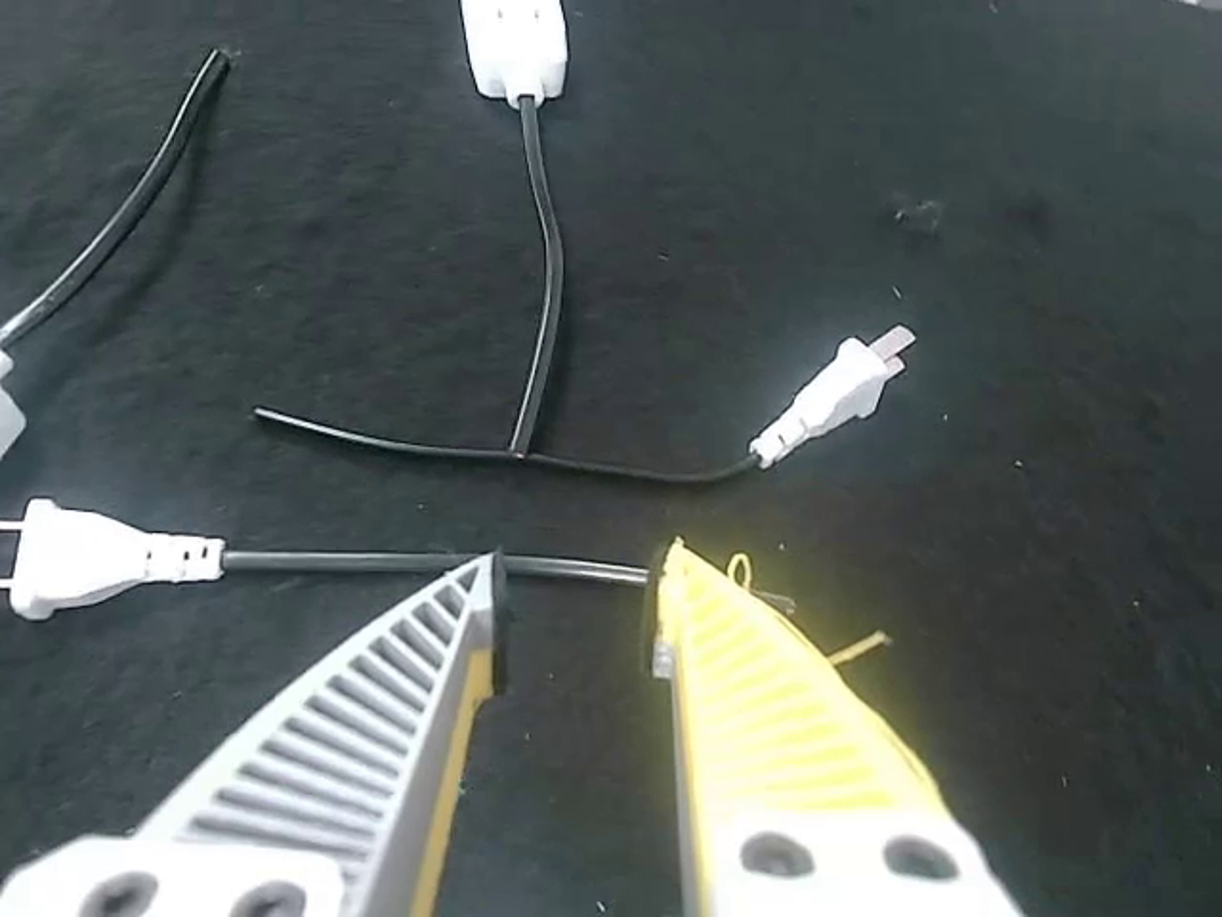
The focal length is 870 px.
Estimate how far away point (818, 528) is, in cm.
22.4
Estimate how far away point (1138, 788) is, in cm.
20.1
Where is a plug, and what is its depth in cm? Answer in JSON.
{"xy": [846, 392], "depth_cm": 22.8}
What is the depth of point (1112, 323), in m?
0.278
